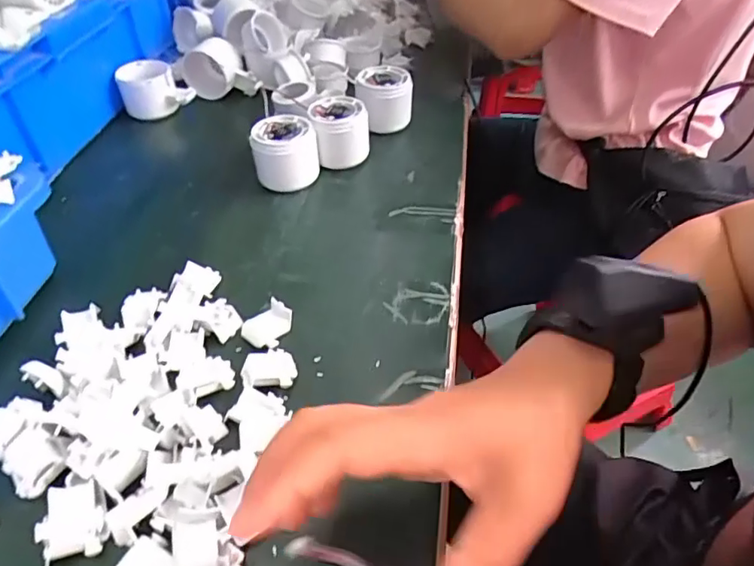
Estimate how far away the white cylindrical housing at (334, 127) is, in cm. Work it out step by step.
Endpoints: (338, 95), (338, 170)
Physical size ≈ 7.4 cm
Size in pixels = 170 - 95 = 75 px
Focal length ≈ 540 px
Distance from the camera = focal length * physical size / size in pixels = 540 * 7.4 / 75 = 53.3 cm
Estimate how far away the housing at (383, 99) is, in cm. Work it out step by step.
Endpoints: (383, 65), (383, 134)
Physical size ≈ 7.4 cm
Size in pixels = 134 - 65 = 69 px
Distance from the camera = focal length * physical size / size in pixels = 540 * 7.4 / 69 = 57.9 cm
